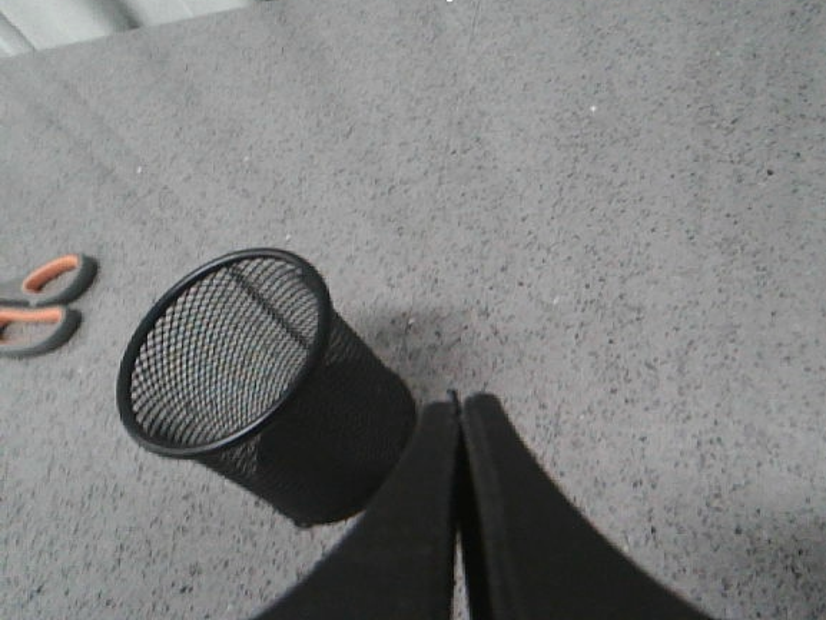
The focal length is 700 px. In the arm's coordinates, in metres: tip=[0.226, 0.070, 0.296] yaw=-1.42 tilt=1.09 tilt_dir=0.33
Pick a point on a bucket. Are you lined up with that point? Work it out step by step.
Bucket: at (251, 378)
Where the gripper would land if it went straight down: below the picture
Gap right in the picture: about -0.155 m
Gap up in the picture: about 0.125 m
Picture right, in the arm's axes = (cos(yaw), sin(yaw)) = (cos(-1.42), sin(-1.42)) = (0.150, -0.989)
Picture up, in the arm's axes = (-sin(yaw), cos(yaw)) = (0.989, 0.150)
Move = gap right * picture right + gap up * picture up = -0.155 * (0.150, -0.989) + 0.125 * (0.989, 0.150) = (0.100, 0.172) m
Target = tip + move = (0.226, 0.070) + (0.100, 0.172) = (0.326, 0.242) m
Length of the move = sqrt(0.100^2 + 0.172^2) = 0.199 m
Lined up (within 0.02 m)? 0.199 >= 0.02, so no
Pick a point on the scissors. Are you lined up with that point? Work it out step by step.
Scissors: at (43, 305)
Where the gripper would land if it went straight down: below the picture
Gap right in the picture: about -0.341 m
Gap up in the picture: about 0.233 m
Picture right, in the arm's axes = (cos(yaw), sin(yaw)) = (cos(-1.42), sin(-1.42)) = (0.150, -0.989)
Picture up, in the arm's axes = (-sin(yaw), cos(yaw)) = (0.989, 0.150)
Move = gap right * picture right + gap up * picture up = -0.341 * (0.150, -0.989) + 0.233 * (0.989, 0.150) = (0.179, 0.372) m
Target = tip + move = (0.226, 0.070) + (0.179, 0.372) = (0.405, 0.442) m
Length of the move = sqrt(0.179^2 + 0.372^2) = 0.413 m
Lined up (within 0.02 m)? 0.413 >= 0.02, so no
